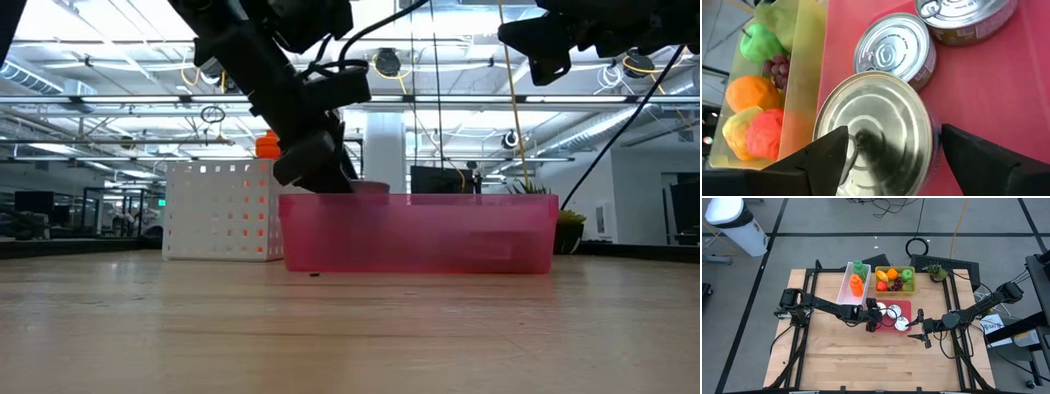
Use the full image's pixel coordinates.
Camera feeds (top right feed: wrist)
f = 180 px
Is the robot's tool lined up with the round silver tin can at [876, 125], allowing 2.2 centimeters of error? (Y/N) Y
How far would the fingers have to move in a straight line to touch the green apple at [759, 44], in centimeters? Roughly 28.4 centimeters
